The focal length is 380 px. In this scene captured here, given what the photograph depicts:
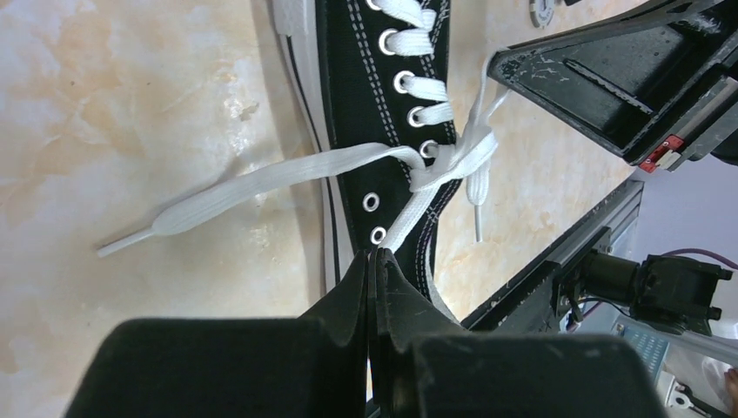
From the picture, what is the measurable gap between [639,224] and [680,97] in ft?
2.336

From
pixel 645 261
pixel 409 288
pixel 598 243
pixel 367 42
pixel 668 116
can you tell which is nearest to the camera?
pixel 409 288

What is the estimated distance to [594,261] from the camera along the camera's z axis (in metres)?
0.512

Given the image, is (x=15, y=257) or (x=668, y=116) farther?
(x=668, y=116)

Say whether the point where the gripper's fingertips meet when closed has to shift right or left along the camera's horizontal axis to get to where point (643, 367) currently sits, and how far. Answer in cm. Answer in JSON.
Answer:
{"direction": "right", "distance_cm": 2.3}

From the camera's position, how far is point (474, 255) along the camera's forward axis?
0.320 m

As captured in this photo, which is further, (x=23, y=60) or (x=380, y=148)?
(x=380, y=148)

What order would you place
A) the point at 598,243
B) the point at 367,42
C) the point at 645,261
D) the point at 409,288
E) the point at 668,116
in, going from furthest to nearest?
the point at 598,243 → the point at 645,261 → the point at 668,116 → the point at 367,42 → the point at 409,288

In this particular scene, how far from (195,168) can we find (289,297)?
0.264 feet

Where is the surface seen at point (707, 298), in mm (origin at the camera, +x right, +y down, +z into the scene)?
(367, 98, 410)

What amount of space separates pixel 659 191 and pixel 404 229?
75.3 centimetres

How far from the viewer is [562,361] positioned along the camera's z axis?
0.032 meters

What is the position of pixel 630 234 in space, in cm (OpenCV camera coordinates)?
(50.3, 5.1, 73.4)

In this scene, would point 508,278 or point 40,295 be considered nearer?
point 40,295

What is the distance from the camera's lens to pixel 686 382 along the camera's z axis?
1.241 meters

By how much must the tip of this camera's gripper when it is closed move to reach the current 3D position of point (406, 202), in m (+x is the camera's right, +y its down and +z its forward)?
(0.015, -0.022, 0.032)

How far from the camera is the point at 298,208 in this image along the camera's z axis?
18.3 centimetres

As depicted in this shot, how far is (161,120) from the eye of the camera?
0.134m

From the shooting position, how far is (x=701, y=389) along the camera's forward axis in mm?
1230

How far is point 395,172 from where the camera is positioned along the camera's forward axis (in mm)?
174

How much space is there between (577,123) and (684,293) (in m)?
0.369

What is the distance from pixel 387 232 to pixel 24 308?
0.133 metres

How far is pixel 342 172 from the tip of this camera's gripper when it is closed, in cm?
3.9

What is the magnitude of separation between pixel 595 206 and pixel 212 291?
1.805 ft

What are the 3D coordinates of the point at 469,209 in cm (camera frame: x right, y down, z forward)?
(7.4, 0.0, 29.7)

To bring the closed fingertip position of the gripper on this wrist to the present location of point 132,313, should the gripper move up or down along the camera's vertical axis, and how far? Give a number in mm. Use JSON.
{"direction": "down", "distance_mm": 20}

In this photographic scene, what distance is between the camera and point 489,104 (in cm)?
27.5
